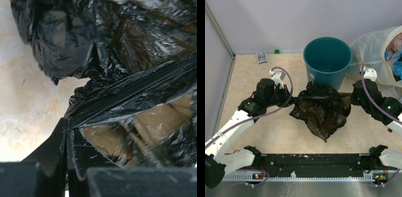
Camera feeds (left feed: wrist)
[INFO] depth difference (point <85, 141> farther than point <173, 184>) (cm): 7.0
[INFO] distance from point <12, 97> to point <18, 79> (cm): 2.8
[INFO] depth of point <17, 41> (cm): 31.3
